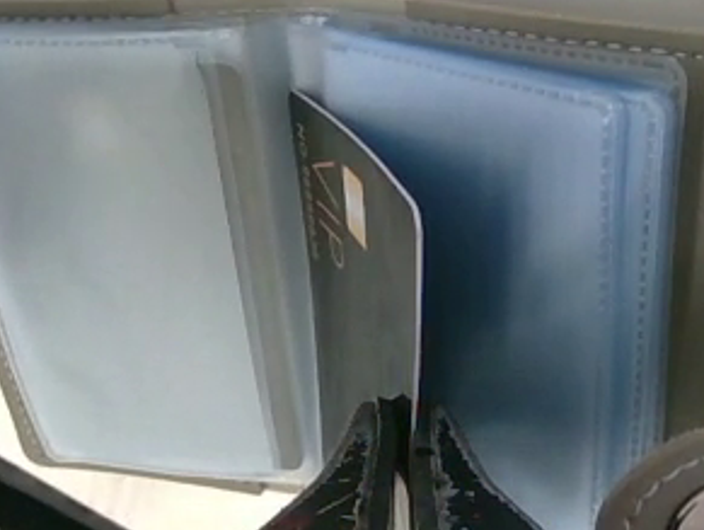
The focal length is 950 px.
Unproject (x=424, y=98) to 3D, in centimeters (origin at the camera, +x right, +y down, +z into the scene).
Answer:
(1.1, -2.4, 13.8)

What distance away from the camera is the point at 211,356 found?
18.4cm

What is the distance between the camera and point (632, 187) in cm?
11.5

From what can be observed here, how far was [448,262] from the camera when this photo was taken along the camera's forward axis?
141mm

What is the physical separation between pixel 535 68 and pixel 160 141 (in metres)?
0.070

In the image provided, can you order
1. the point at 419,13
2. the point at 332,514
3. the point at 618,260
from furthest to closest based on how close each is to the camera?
the point at 419,13 > the point at 618,260 > the point at 332,514

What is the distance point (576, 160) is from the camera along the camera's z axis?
0.119 m

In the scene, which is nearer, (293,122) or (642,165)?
(642,165)

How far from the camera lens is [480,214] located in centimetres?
13.3

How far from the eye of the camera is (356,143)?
0.141 meters

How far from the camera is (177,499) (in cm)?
21.8

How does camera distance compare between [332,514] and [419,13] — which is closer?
[332,514]

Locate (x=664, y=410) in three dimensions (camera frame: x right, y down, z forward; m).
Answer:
(0.042, 0.020, 0.125)

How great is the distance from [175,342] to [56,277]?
2.5 cm

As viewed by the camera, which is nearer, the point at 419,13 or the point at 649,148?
the point at 649,148

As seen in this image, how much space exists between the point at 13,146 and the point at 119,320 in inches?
1.47

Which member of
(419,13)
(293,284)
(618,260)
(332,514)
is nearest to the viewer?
(332,514)

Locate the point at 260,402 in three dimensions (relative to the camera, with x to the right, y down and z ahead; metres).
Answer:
(-0.018, 0.027, 0.188)

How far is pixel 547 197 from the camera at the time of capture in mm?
124

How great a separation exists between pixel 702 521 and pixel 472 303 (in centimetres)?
4.7

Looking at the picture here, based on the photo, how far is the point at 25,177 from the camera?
174mm

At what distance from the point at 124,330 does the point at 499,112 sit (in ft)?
0.303
